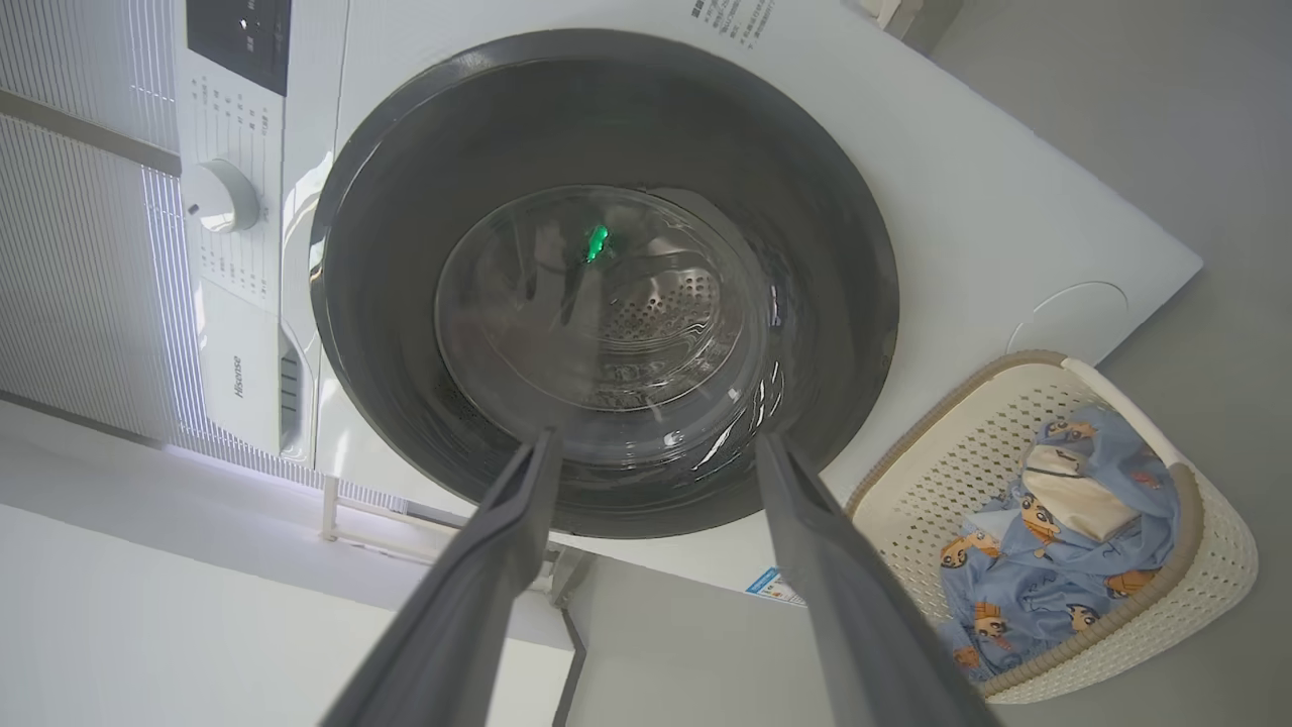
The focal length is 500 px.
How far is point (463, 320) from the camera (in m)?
0.45
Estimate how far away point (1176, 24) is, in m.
0.49
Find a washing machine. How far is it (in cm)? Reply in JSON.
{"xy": [661, 228], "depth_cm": 40.4}
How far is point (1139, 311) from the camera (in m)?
0.40
